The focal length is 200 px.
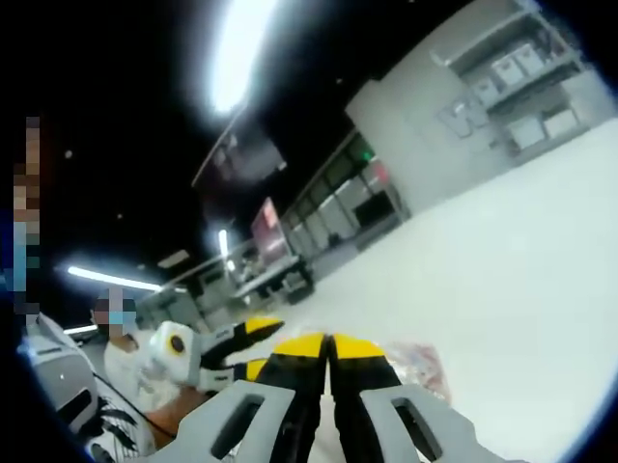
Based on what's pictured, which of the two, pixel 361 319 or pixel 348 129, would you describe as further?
pixel 348 129

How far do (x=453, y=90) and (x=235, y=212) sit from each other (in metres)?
2.926

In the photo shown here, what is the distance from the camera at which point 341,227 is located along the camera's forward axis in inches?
198.89

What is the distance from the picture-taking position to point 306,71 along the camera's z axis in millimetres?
2009

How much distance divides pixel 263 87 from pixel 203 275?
15.190 ft

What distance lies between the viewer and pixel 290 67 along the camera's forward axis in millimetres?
1823

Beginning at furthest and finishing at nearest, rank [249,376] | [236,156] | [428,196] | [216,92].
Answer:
[428,196] → [216,92] → [236,156] → [249,376]

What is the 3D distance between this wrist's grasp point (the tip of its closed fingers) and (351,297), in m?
0.328

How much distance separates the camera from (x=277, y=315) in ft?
2.043

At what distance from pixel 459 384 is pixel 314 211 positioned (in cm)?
546.6

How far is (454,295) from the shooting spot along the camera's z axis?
0.216 meters

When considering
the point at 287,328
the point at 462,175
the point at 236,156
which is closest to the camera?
the point at 287,328

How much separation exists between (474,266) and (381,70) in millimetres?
3396

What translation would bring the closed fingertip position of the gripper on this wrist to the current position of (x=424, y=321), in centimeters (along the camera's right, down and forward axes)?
(10.8, 4.0, 8.1)

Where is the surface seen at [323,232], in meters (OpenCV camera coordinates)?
(0.014, -0.221, 5.461)

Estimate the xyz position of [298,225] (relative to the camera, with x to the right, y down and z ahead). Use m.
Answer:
(-0.725, -0.473, 6.010)

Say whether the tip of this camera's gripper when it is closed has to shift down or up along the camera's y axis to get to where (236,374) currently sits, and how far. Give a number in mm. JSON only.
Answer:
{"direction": "down", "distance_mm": 91}

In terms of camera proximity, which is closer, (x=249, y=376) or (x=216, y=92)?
(x=249, y=376)

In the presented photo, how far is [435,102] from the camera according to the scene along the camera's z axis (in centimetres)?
200.2

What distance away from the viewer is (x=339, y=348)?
89 millimetres

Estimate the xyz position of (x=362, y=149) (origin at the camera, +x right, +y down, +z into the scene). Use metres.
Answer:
(0.803, -1.877, 3.861)

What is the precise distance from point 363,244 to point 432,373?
2.391m

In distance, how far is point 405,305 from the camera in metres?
0.276

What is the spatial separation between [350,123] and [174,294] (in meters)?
5.665

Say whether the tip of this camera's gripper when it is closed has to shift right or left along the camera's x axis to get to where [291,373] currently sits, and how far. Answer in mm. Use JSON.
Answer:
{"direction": "left", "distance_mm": 24}

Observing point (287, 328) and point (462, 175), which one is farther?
point (462, 175)

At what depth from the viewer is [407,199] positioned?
2838 millimetres
